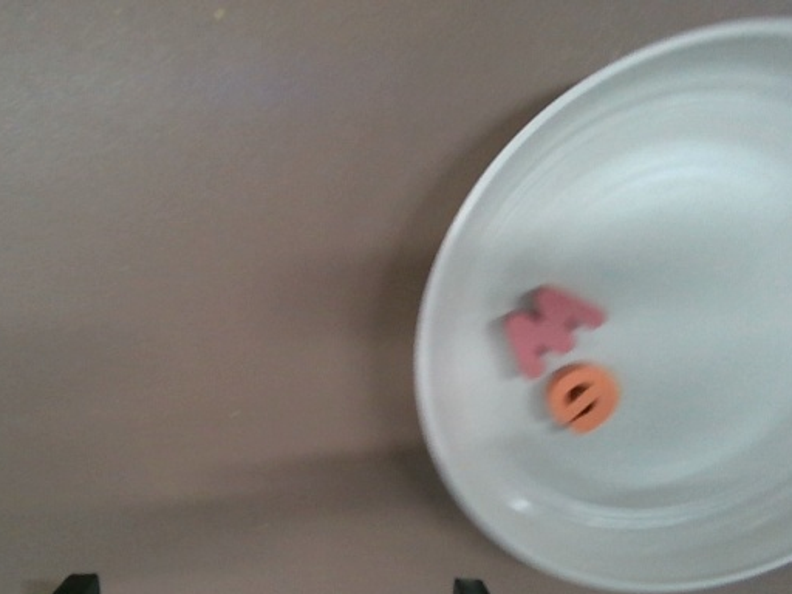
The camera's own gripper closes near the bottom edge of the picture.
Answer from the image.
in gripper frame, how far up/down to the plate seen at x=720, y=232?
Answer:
10.4 centimetres up.
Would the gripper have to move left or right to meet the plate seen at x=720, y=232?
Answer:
right
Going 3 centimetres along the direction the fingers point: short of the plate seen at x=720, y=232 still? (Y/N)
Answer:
Y.
